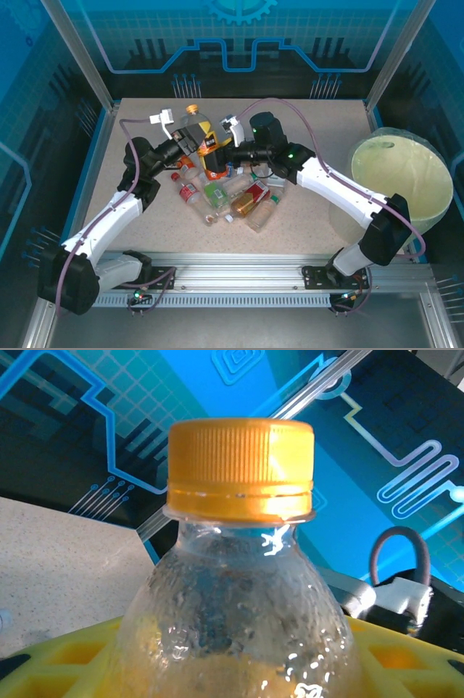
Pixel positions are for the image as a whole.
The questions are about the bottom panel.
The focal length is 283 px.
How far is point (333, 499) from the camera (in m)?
0.77
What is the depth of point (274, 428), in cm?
6.6
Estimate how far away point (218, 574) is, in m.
0.07
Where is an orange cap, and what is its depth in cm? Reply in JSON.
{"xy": [240, 466], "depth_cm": 6.6}
